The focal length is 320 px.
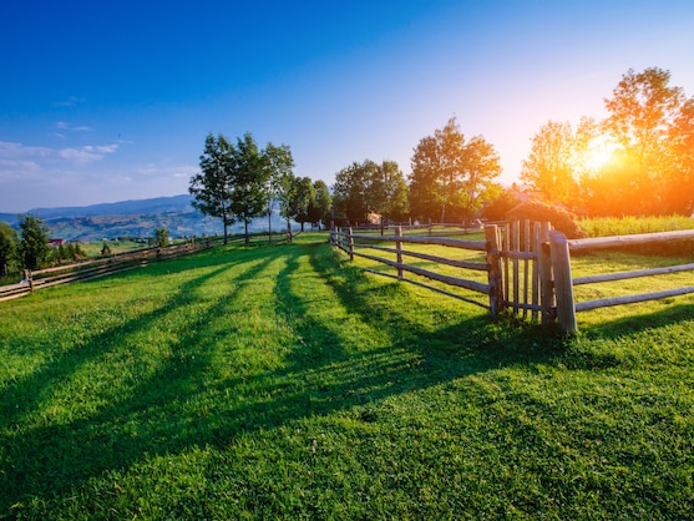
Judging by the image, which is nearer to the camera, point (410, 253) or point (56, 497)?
point (56, 497)

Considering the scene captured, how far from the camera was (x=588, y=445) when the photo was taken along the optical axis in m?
2.76

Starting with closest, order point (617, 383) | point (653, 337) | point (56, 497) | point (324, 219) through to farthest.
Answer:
point (56, 497), point (617, 383), point (653, 337), point (324, 219)

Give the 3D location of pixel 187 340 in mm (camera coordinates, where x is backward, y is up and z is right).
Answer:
(-6140, -1505, -2976)

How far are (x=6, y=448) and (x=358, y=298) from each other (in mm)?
6362

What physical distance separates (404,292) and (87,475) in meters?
6.57

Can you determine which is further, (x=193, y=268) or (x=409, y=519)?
(x=193, y=268)

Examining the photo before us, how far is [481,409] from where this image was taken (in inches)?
134

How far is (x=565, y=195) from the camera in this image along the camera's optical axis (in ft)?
117

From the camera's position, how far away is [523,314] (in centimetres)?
549

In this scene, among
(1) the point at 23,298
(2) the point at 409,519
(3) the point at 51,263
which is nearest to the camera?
(2) the point at 409,519

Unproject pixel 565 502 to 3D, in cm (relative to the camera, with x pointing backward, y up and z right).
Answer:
(-228, -174, 157)

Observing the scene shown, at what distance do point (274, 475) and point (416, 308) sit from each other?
4.77 m

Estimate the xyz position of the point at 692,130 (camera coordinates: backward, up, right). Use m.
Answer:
(-32.07, 13.28, 35.26)

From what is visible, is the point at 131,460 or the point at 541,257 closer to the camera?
the point at 131,460

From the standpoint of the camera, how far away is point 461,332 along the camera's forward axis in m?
5.48

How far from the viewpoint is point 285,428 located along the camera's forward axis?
3.37m

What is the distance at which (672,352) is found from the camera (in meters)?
4.04

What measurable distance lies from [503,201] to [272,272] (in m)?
43.1

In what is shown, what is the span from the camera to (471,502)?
2355 millimetres

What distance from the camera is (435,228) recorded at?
136 feet

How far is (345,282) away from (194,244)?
2961cm

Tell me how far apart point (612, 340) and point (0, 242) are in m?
70.8
